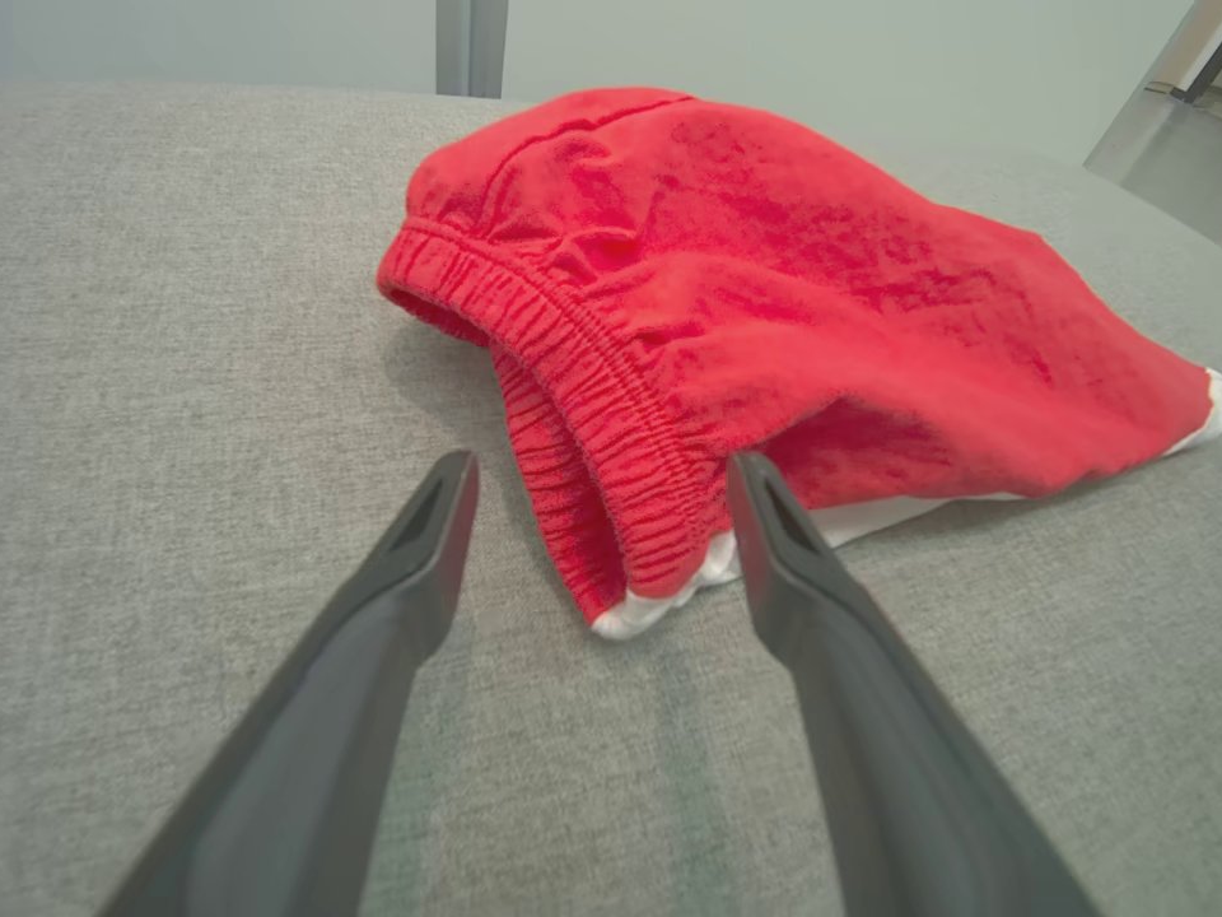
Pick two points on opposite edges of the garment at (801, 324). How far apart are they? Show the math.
Actual span ≈ 12.2 cm
Edge pixels: (728, 105), (870, 528)
Span in the image = √((870 - 728)² + (528 - 105)²) = 446 px
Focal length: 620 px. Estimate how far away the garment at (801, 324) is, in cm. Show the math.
Distance from the camera = focal length · actual span / span in the image = 620 · 12.2 / 446 = 17.0 cm
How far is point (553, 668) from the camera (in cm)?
13.1
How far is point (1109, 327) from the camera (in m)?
0.201
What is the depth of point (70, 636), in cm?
11.7
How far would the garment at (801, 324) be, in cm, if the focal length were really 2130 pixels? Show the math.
Distance from the camera = focal length · actual span / span in the image = 2130 · 12.2 / 446 = 58.3 cm
